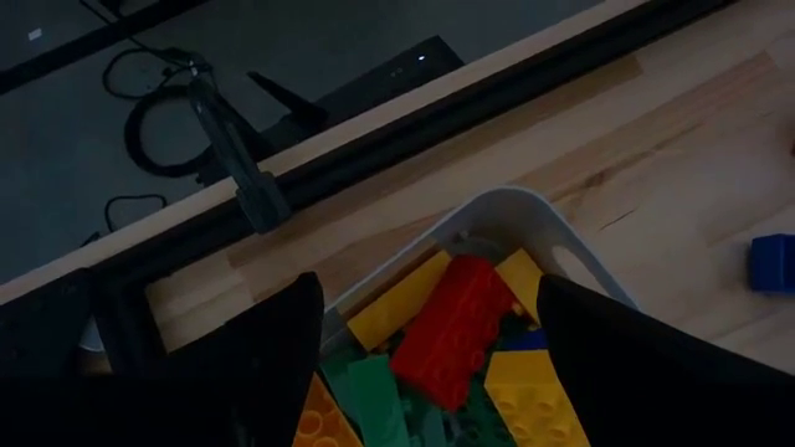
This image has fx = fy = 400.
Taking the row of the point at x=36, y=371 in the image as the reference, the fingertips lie above it.
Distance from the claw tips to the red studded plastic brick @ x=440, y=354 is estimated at 6.9 centimeters.
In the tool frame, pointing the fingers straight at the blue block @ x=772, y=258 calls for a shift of 19.6 centimeters to the right and 3.7 centimeters down.
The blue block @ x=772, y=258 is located 22.6 centimeters from the end effector's fingertips.
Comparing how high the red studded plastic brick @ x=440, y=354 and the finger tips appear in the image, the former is lower.
